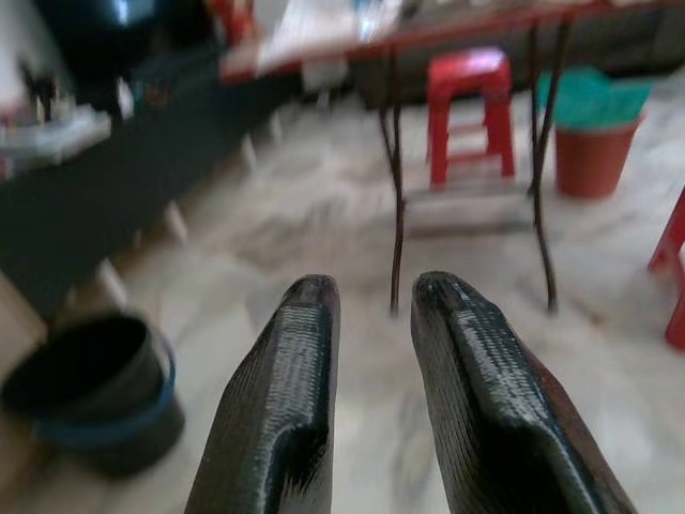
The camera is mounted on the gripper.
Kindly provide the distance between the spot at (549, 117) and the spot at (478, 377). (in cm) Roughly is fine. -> 114 centimeters
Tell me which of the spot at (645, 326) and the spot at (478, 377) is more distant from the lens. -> The spot at (645, 326)
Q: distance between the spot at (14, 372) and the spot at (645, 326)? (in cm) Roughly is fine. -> 139 centimeters
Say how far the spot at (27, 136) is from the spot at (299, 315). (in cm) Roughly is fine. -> 137 centimeters
